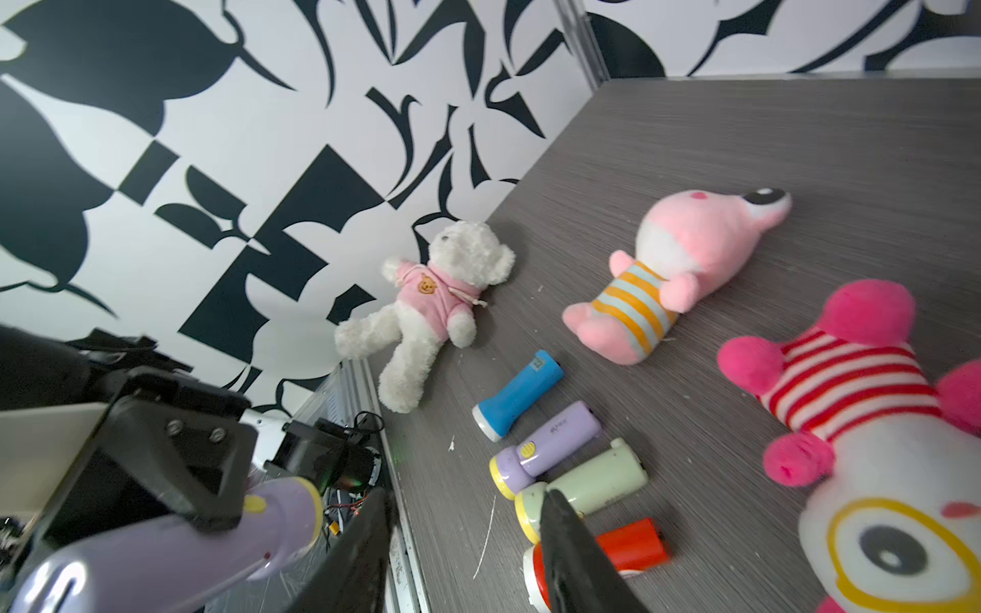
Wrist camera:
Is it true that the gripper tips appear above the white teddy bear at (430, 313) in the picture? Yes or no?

no

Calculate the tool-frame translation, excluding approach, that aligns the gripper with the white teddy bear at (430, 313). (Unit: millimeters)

left 69 millimeters / down 158 millimeters

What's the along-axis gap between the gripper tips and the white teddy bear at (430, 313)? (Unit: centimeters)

41.4 centimeters

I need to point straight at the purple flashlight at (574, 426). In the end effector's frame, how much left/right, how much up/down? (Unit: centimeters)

right 9.8 centimeters / down 16.0 centimeters

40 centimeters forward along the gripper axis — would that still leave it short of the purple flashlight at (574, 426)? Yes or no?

no

